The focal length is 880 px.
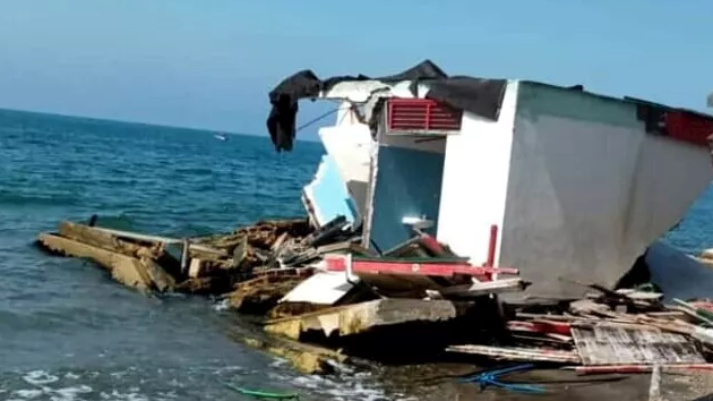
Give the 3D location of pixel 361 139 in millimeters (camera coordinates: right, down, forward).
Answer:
(147, -1373, 20187)

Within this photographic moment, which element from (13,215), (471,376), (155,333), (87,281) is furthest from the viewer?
(13,215)

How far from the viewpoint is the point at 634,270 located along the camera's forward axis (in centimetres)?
1639

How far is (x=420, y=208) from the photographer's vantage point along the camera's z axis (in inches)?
747

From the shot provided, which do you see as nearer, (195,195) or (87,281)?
(87,281)

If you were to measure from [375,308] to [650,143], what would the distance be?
5957mm

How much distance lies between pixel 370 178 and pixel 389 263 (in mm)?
4381

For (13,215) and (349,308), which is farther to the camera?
(13,215)

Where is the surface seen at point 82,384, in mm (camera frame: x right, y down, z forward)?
(-3568, 2423, 12161)

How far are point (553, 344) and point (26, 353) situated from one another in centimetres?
791

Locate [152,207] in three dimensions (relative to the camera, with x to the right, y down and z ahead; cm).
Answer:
(-854, 32, 3885)

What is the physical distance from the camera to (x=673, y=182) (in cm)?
1582

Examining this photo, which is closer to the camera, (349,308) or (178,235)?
(349,308)

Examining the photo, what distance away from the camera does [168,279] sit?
19.7 metres

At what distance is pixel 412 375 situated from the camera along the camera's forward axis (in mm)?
13138

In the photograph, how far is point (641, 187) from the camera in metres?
15.4

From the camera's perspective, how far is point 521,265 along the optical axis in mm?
14603

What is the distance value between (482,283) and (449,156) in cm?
265

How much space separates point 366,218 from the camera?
18142 millimetres

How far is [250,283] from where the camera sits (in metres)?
18.0

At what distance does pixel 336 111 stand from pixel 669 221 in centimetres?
808

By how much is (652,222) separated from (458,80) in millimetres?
4540

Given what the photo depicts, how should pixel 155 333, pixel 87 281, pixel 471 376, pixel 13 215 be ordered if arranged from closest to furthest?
pixel 471 376 < pixel 155 333 < pixel 87 281 < pixel 13 215
